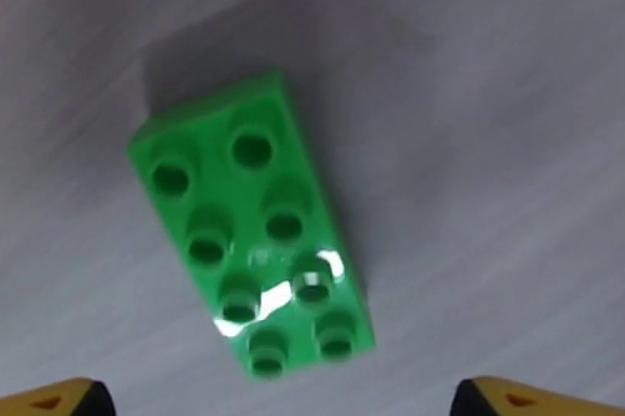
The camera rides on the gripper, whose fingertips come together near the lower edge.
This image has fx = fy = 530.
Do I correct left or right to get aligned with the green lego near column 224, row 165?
left
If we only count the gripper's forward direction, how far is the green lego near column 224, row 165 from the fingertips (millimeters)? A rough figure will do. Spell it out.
twenty-five millimetres
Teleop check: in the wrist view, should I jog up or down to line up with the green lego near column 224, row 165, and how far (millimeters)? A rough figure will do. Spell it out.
up thirty-nine millimetres
